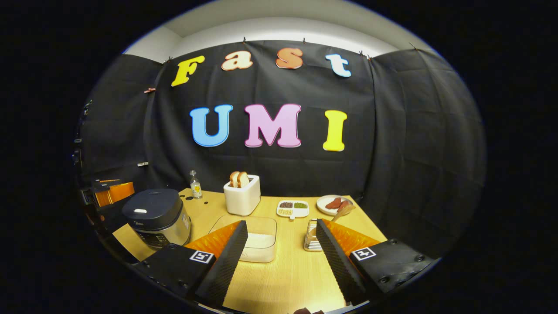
Let me know the depth of the spot at pixel (x=362, y=73). (in metres)
About 0.866 metres.

What distance is the spot at pixel (x=309, y=114) from the camera at in metres?
Maybe 0.906 metres.

Estimate the real-world distance between the spot at pixel (x=234, y=203) and the spot at pixel (x=385, y=175). (in metres)
~1.062 metres

